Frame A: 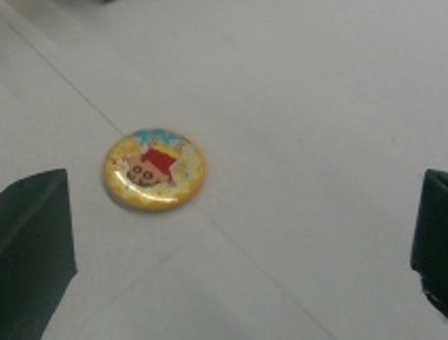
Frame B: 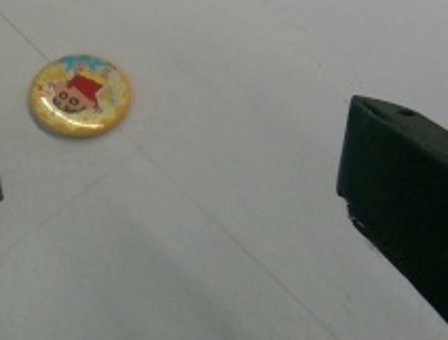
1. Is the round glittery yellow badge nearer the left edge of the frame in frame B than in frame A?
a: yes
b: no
a
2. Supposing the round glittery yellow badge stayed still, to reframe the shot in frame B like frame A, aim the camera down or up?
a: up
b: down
a
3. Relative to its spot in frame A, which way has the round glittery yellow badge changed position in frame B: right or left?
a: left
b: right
a
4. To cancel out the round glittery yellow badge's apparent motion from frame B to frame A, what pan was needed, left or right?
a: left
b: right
b
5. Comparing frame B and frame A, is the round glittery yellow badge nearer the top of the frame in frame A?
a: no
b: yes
a
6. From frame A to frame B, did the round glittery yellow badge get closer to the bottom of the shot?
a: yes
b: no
b
